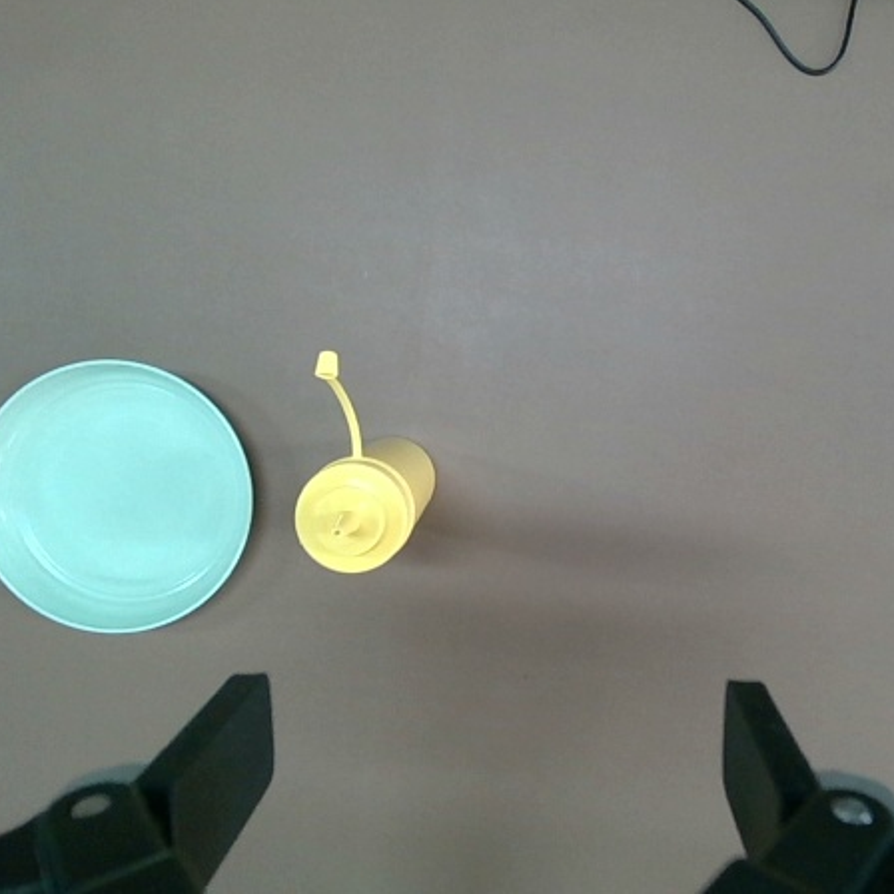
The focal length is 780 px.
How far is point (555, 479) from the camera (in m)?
0.591
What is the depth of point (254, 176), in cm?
56.8
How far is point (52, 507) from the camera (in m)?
0.566
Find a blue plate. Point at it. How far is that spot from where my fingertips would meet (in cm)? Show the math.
Where the fingertips would meet: at (504, 699), depth ≈ 16.4 cm
Blue plate: at (108, 475), depth ≈ 56.8 cm
Forward = object depth − fingertip depth = 56.8 − 16.4 = 40.4 cm
Right of the fingertips ≈ -32.0 cm
Down from the fingertips ≈ -1.7 cm
Total distance = √(forward² + right² + down²) = √(40.4² + (-32.0)² + (-1.7)²) = 51.6 cm
